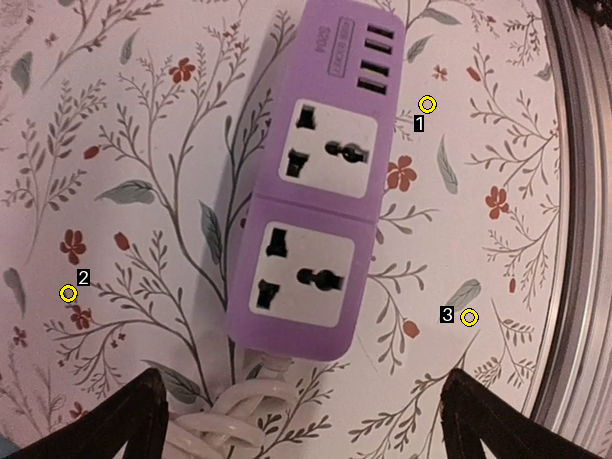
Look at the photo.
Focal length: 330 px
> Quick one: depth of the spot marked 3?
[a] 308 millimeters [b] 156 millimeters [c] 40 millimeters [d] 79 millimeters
b
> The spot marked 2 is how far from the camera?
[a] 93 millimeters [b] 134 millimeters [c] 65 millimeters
b
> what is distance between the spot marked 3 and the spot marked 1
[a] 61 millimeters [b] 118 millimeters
b
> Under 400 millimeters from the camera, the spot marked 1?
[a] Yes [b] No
a
